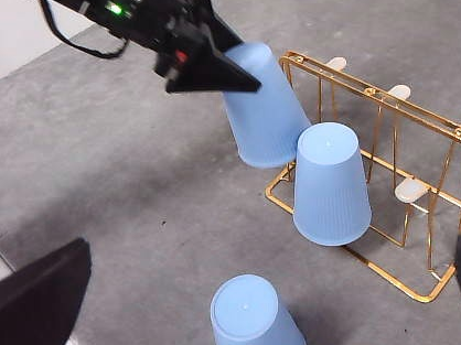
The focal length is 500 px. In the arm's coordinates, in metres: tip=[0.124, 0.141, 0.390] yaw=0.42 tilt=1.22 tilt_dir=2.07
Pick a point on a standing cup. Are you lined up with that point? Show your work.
Standing cup: at (257, 338)
Where the gripper would land, going straight down: below the image
Error right in the image ≈ -0.055 m
Error up in the image ≈ 0.090 m
Image right, in the arm's axes = (cos(yaw), sin(yaw)) = (cos(0.42), sin(0.42)) = (0.913, 0.408)
Image up, in the arm's axes = (-sin(yaw), cos(yaw)) = (-0.408, 0.913)
Move = error right * image right + error up * image up = -0.055 * (0.913, 0.408) + 0.090 * (-0.408, 0.913) = (-0.087, 0.060) m
New position = tip + move = (0.124, 0.141) + (-0.087, 0.060) = (0.037, 0.201) m
Length of the move = sqrt((-0.087)^2 + 0.060^2) = 0.106 m
Lined up (within 0.02 m)? 0.106 >= 0.02, so no
